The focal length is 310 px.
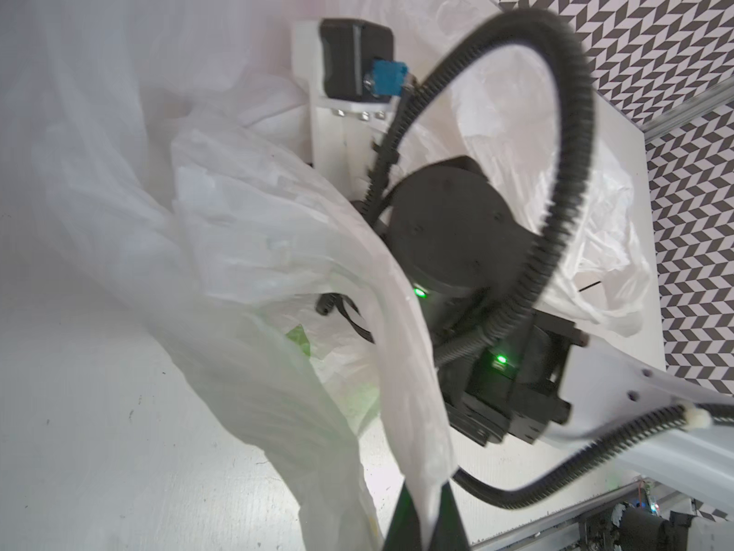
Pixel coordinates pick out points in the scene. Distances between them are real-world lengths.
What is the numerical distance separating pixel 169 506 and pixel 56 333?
12.6cm

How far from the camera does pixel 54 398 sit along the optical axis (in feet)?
0.704

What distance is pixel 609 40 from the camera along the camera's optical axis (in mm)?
516

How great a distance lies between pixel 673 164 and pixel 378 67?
2.848 feet

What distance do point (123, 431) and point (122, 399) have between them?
19 millimetres

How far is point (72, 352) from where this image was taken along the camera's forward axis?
0.222 m

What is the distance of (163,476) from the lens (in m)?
0.225

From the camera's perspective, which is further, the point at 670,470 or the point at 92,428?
the point at 92,428

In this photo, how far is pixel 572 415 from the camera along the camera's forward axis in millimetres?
136

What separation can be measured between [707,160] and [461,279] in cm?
87.3

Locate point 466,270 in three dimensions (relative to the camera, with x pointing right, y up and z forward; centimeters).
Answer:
(4.1, 0.2, 12.0)

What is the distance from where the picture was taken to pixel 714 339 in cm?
52.3

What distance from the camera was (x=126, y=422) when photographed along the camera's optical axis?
0.223 meters

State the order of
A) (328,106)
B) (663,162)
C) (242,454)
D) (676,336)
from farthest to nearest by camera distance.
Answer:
(663,162) → (676,336) → (242,454) → (328,106)

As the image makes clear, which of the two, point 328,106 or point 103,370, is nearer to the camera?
point 328,106

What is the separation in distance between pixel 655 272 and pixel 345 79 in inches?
31.06

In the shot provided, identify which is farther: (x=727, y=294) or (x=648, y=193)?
(x=648, y=193)

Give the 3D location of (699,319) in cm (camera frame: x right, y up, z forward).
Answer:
(70.0, -8.2, 54.8)

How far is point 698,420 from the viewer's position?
10.8 centimetres

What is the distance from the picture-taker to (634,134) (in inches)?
25.37

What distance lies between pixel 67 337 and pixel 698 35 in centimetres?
91.2

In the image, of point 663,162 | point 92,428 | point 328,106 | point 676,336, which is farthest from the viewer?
point 663,162

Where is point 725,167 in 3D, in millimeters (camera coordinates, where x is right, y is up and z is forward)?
(748, 218, 554)
